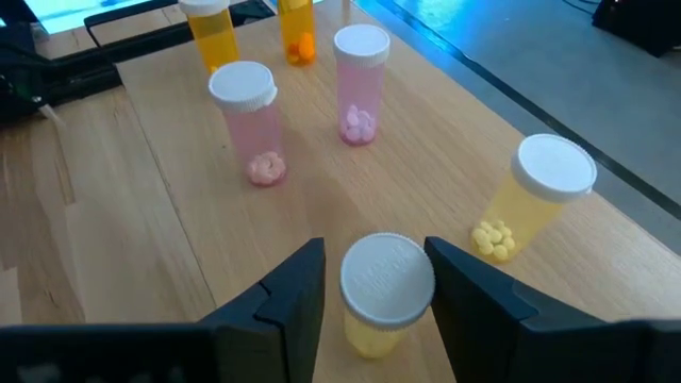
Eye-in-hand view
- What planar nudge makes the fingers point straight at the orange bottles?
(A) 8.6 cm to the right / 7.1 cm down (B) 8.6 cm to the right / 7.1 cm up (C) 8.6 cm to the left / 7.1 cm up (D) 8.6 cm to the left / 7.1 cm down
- C
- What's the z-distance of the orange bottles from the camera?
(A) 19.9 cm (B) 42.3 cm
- A
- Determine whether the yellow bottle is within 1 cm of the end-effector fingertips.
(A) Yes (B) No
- B
